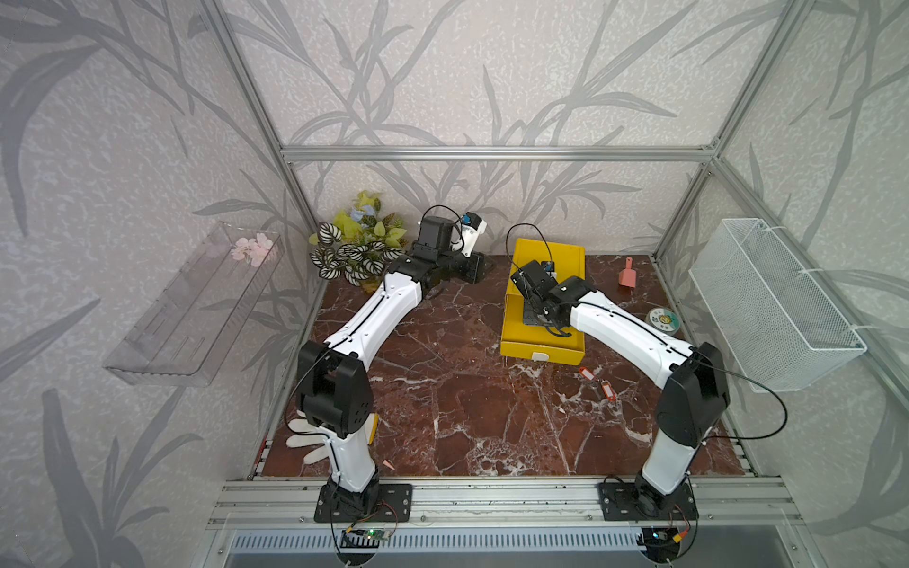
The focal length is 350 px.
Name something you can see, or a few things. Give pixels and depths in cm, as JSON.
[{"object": "pink plastic scoop", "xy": [627, 277], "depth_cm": 115.6}, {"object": "pink artificial flower", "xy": [255, 250], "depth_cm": 78.2}, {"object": "white wire basket", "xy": [806, 340], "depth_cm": 58.9}, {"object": "aluminium frame crossbar", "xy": [290, 155], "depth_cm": 95.2}]
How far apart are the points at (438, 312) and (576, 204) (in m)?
0.562
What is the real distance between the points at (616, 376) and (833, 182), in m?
0.605
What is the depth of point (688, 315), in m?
1.117
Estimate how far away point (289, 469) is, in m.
0.801
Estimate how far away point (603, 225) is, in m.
1.196
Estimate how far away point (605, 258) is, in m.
1.234
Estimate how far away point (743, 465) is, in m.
0.815
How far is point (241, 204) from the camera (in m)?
0.835
